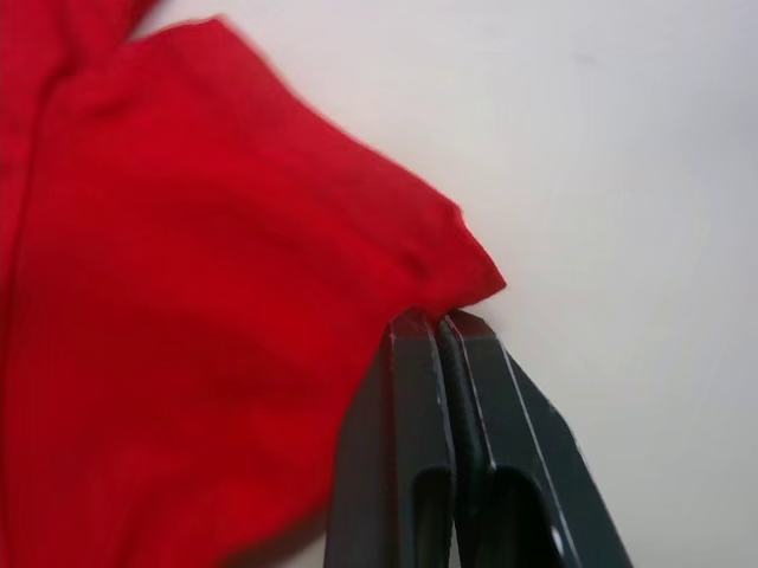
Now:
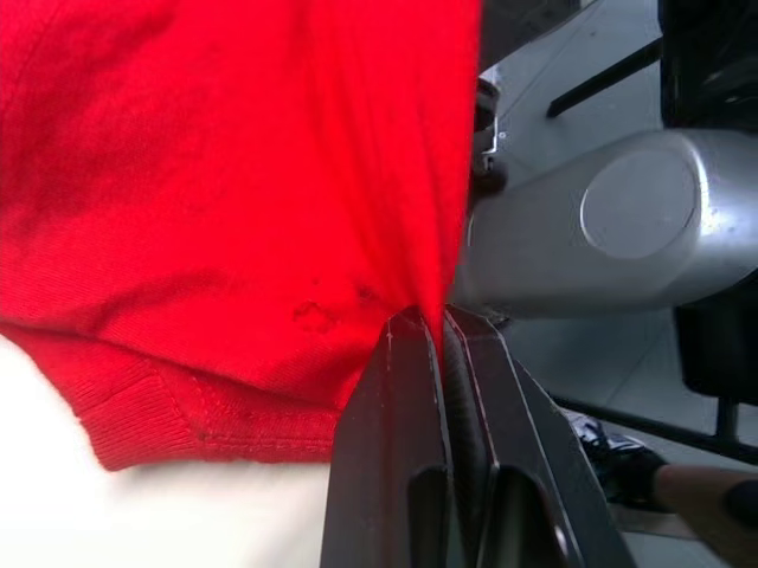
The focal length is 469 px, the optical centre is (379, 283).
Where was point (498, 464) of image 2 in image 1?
on the gripper
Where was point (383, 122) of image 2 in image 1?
moved
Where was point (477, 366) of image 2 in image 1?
on the gripper
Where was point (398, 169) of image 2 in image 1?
moved
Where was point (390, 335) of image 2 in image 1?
on the gripper
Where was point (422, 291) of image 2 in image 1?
moved
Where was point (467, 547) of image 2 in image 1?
on the gripper
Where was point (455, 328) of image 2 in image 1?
on the gripper
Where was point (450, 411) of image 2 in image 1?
on the gripper
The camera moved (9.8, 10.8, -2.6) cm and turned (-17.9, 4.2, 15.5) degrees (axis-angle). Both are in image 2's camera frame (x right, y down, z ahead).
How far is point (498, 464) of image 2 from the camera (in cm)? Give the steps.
In image 1: it moves with the camera, so can't triangulate
Depth by eye ≈ 5.8 cm
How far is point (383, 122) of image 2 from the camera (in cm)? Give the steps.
In image 1: it moved, so can't triangulate
Depth by eye ≈ 8.8 cm
